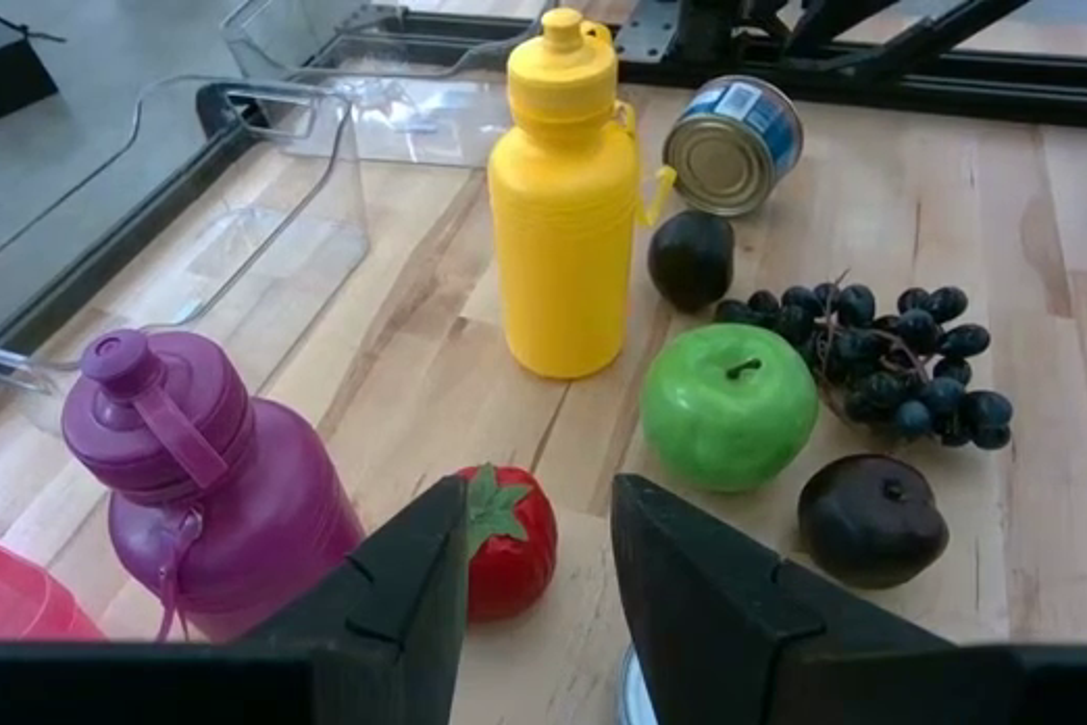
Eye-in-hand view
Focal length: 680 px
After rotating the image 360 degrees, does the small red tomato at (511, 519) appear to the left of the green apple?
yes
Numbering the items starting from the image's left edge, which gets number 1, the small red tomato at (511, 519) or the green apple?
the small red tomato
